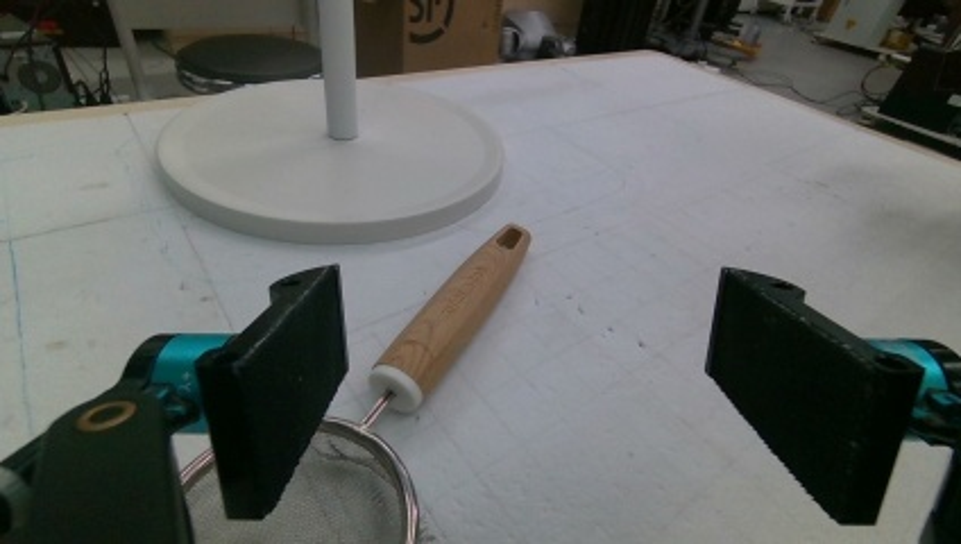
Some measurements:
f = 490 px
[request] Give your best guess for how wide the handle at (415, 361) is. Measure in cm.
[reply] about 2.2 centimeters
